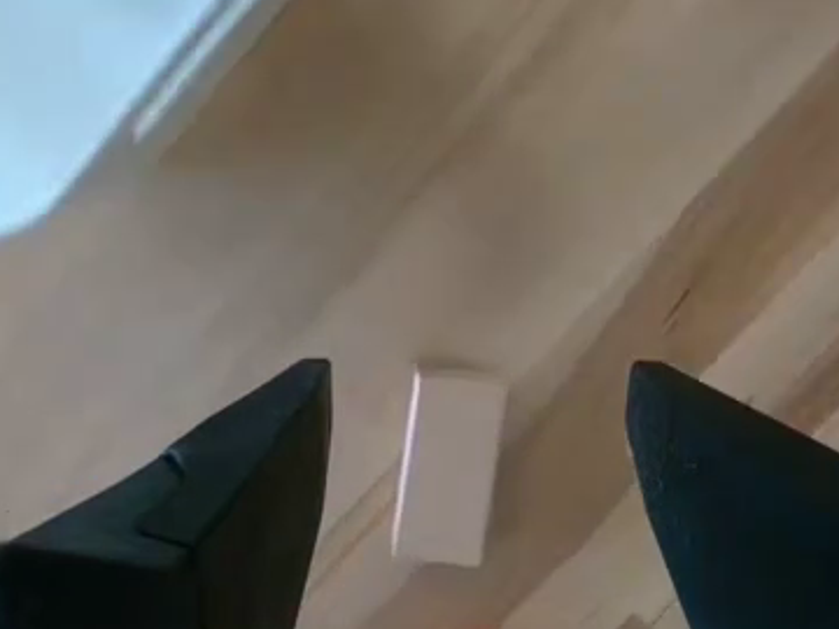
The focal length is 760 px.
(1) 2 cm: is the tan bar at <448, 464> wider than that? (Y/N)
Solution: Y
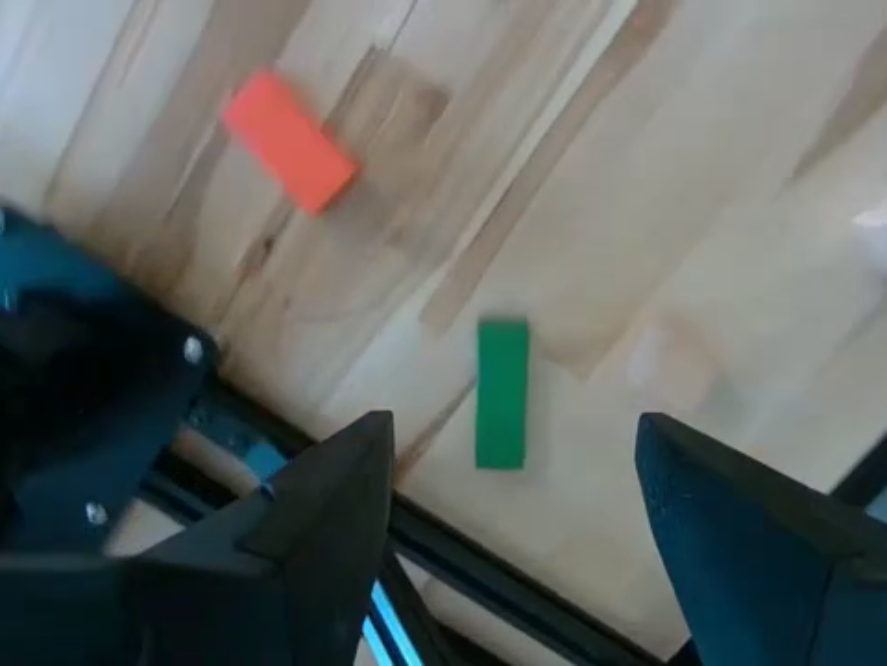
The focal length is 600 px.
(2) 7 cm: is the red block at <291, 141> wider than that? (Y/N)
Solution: N
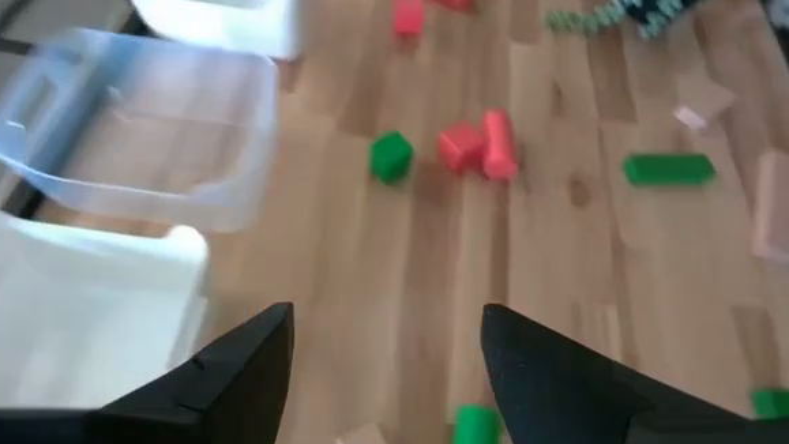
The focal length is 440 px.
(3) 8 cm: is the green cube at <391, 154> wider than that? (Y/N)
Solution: N
